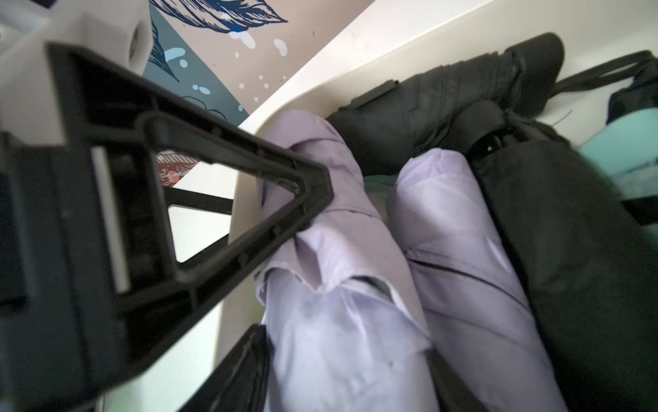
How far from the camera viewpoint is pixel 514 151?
0.367ft

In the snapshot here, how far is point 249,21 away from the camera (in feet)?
1.16

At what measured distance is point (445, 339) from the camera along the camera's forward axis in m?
0.09

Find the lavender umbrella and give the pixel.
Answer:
[342,320]

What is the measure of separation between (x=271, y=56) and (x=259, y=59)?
2.2 cm

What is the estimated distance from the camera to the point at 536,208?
9.9 centimetres

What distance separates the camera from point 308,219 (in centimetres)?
8.7

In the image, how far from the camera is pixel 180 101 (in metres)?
0.06

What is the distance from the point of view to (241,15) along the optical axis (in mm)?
343

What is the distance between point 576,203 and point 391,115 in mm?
102

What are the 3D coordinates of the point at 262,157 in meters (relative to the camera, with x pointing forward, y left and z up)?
(0.080, 0.024, 0.015)

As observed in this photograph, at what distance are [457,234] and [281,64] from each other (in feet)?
1.37

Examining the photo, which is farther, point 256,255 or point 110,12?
point 110,12

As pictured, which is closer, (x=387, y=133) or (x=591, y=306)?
(x=591, y=306)

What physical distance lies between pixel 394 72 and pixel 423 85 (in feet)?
0.09

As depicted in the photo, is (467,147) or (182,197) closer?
(467,147)

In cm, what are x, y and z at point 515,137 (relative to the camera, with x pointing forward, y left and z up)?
(11.6, -9.3, 3.1)

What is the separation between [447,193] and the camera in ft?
0.36
